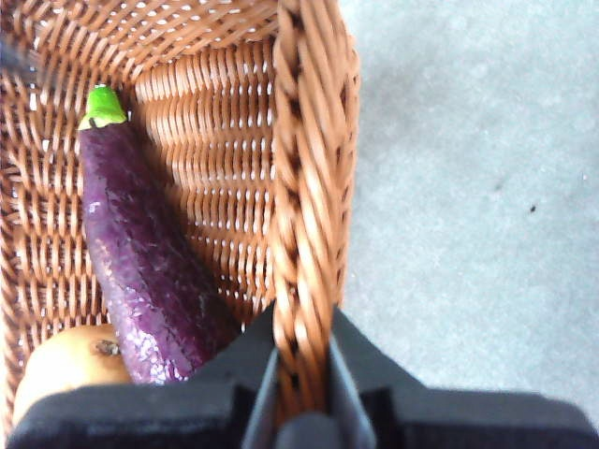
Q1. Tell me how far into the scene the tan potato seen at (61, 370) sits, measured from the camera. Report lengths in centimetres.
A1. I'd say 16.6 centimetres.

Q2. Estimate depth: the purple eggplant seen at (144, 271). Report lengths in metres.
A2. The depth is 0.167 metres.

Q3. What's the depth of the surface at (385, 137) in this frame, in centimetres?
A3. 31.5 centimetres from the camera.

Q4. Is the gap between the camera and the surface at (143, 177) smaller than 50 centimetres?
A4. Yes

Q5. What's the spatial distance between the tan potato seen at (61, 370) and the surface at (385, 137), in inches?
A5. approx 9.7 inches

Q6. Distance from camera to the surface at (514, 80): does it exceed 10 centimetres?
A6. Yes

